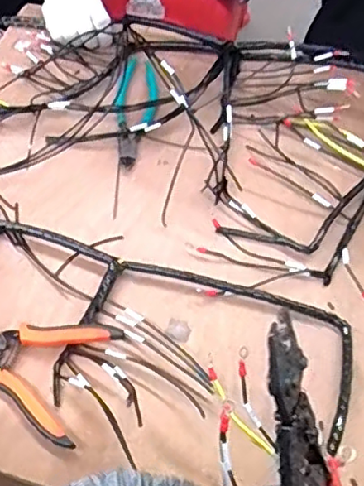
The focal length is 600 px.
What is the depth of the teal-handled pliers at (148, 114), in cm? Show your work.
Edges: (150, 61), (119, 162)
Real size across the view ≈ 13.4 cm
Apparent size = √((150 - 119)² + (162 - 61)²) = 106 px
Distance = focal length · real size / apparent size = 600 · 13.4 / 106 = 75.8 cm
